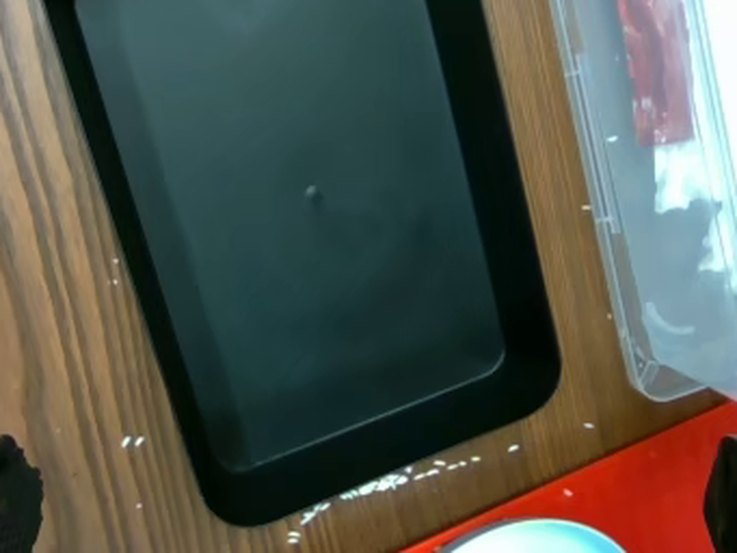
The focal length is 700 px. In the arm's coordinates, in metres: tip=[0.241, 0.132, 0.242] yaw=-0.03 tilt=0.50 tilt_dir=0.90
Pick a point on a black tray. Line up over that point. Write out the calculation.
Black tray: pixel (264, 11)
Spot straight below the gripper: (205, 264)
Gap right in the picture: about 0.028 m
Gap up in the picture: about 0.122 m
Picture right, in the arm's axes = (cos(yaw), sin(yaw)) = (cos(-0.03), sin(-0.03)) = (1.000, -0.030)
Picture up, in the arm's axes = (-sin(yaw), cos(yaw)) = (0.030, 1.000)
Move = gap right * picture right + gap up * picture up = 0.028 * (1.000, -0.030) + 0.122 * (0.030, 1.000) = (0.032, 0.121) m
Goal = tip + move = (0.241, 0.132) + (0.032, 0.121) = (0.273, 0.253) m
Length of the move = sqrt(0.032^2 + 0.121^2) = 0.125 m
Already lined up (within 0.02 m)? 0.125 >= 0.02, so no
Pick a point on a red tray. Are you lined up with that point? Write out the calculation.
Red tray: pixel (634, 495)
Spot straight below the gripper: (205, 264)
Gap right in the picture: about 0.255 m
Gap up in the picture: about -0.149 m
Picture right, in the arm's axes = (cos(yaw), sin(yaw)) = (cos(-0.03), sin(-0.03)) = (1.000, -0.030)
Picture up, in the arm's axes = (-sin(yaw), cos(yaw)) = (0.030, 1.000)
Move = gap right * picture right + gap up * picture up = 0.255 * (1.000, -0.030) + (-0.149) * (0.030, 1.000) = (0.251, -0.157) m
Goal = tip + move = (0.241, 0.132) + (0.251, -0.157) = (0.492, -0.025) m
Length of the move = sqrt(0.251^2 + (-0.157)^2) = 0.296 m
Lined up (within 0.02 m)? 0.296 >= 0.02, so no
